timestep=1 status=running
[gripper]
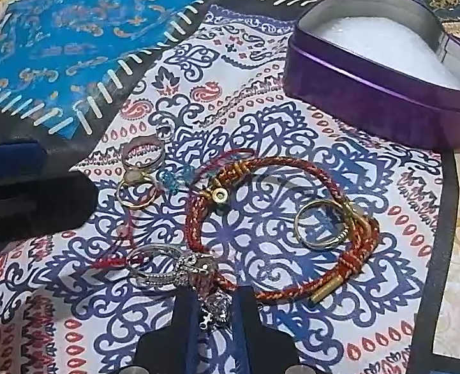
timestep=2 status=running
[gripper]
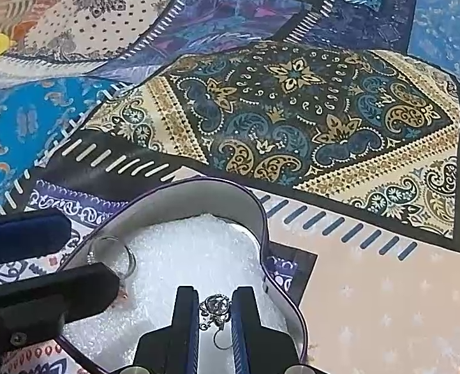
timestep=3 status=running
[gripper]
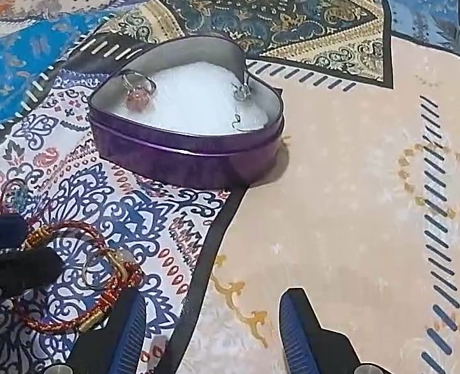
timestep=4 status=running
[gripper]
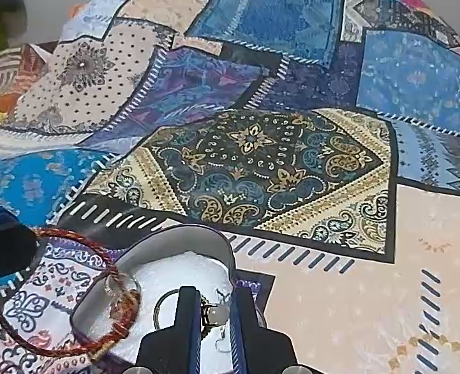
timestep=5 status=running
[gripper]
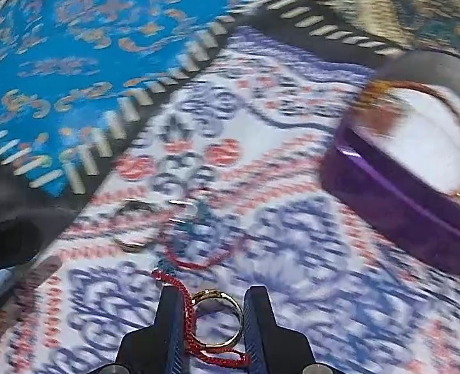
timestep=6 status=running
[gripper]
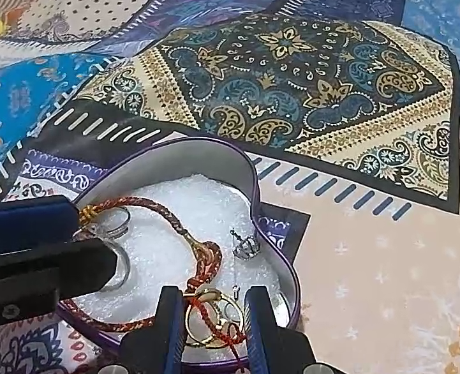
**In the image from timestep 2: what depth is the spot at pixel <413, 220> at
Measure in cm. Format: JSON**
{"answer_cm": 19.2}

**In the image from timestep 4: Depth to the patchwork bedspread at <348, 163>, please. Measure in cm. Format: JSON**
{"answer_cm": 30.3}

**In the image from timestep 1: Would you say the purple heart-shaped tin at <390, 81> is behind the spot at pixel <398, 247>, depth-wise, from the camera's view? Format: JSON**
{"answer": true}

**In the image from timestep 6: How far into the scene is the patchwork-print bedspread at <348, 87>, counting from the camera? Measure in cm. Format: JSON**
{"answer_cm": 22.8}

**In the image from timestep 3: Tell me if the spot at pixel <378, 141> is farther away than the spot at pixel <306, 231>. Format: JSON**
{"answer": true}

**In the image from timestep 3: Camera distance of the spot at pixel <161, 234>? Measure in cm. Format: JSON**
{"answer_cm": 17.4}

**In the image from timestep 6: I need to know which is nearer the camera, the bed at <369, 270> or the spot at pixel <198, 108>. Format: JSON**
{"answer": "bed at <369, 270>"}

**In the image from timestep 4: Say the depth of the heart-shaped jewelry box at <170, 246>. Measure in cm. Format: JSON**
{"answer_cm": 23.4}

